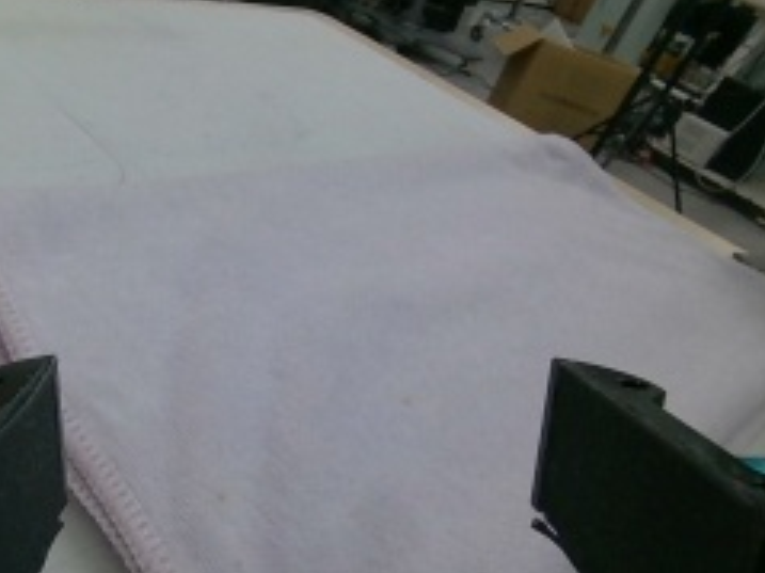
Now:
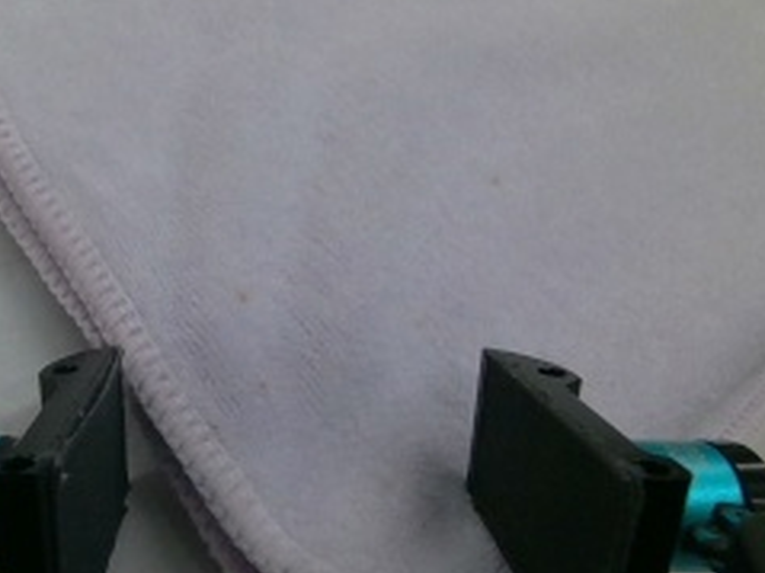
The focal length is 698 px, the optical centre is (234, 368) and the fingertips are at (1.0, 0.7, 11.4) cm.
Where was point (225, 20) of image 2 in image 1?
[200, 286]
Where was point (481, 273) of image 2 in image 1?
[404, 473]
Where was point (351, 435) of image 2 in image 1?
out of view
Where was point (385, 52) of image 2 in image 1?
[320, 302]
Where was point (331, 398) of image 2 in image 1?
[291, 572]
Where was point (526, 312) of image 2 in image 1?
[436, 502]
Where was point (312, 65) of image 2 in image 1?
[265, 318]
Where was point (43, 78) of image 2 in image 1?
[65, 329]
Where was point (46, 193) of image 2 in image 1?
[73, 421]
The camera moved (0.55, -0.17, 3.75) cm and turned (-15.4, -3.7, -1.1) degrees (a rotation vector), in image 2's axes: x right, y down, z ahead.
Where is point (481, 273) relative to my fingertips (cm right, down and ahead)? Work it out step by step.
Same point in image 1: (404, 473)
Lens distortion: small
With the camera's turn undone = (404, 473) rotated by (15.4, 3.7, 1.1) degrees = (452, 288)
Shift in x = 452 - 481 = -29 px
Pixels from centre = 452 - 234 = 218 px
Depth = (focal length * move right - pixels from centre * move ahead) / shift = (698 * 0.55 - 218 * 3.75) / (-29) = (383.9 - 817.5) / (-29) = -433.6 / (-29) = 15.0 cm
Right of the camera = (x - centre x) * depth / focal length = (481 - 234) * 15.0 / 698 = 5.3 cm
Down from the camera = (y - centre y) * depth / focal length = (273 - 368) * 15.0 / 698 = -2.0 cm
Offset = (right, down, depth) - fingertips = (5.3, -2.0, 15.0) - (1.0, 0.7, 11.4) = (4.3, -2.7, 3.6) cm
Would closing now pinch that exact spot? no
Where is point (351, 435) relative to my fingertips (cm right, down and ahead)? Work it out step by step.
Same point in image 1: out of view, so can't triangulate
Depth by eye: about 10.4 cm
Right of the camera = (x - centre x) * depth / focal length = (351 - 234) * 10.4 / 698 = 1.7 cm
Down from the camera = (y - centre y) * depth / focal length = (435 - 368) * 10.4 / 698 = 1.0 cm
Offset = (right, down, depth) - fingertips = (1.7, 1.0, 10.4) - (1.0, 0.7, 11.4) = (0.7, 0.3, -1.0) cm
Would closing now pinch that exact spot? yes
